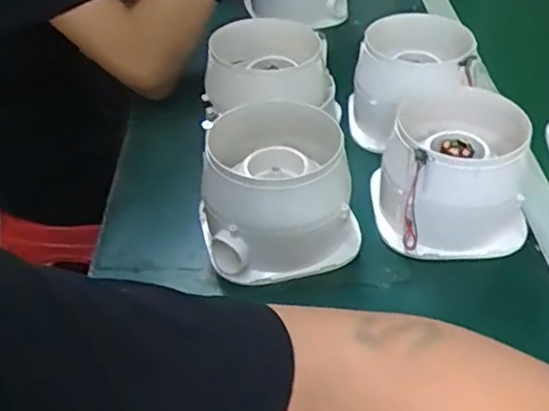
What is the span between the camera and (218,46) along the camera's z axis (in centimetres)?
64.1

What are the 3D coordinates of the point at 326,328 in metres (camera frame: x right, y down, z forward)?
(0.023, 0.055, 0.264)

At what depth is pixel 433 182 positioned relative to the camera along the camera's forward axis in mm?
478

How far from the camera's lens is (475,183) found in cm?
47.8

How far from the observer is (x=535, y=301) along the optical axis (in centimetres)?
49.2

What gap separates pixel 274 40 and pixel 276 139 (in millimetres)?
160

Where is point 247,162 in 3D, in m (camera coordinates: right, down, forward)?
(-0.023, -0.037, 0.525)

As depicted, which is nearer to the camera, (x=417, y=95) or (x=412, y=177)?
(x=412, y=177)

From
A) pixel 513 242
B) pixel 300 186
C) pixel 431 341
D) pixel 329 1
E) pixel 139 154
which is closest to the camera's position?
pixel 431 341

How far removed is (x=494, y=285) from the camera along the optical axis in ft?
1.707

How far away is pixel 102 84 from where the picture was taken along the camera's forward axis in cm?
77.2

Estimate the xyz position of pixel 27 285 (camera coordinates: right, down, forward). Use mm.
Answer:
(-87, 28, 219)

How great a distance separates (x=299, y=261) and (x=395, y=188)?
0.105 m

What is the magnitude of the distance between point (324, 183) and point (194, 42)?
331mm

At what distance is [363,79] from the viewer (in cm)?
63.6

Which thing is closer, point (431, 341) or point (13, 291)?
point (13, 291)

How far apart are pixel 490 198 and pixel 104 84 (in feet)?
1.633

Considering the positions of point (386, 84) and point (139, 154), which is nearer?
point (386, 84)

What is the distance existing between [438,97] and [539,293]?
20.7 cm

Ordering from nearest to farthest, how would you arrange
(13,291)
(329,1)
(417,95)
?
(13,291)
(417,95)
(329,1)

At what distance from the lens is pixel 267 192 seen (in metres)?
0.470

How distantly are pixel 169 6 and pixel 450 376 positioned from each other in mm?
567

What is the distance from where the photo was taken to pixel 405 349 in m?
0.262
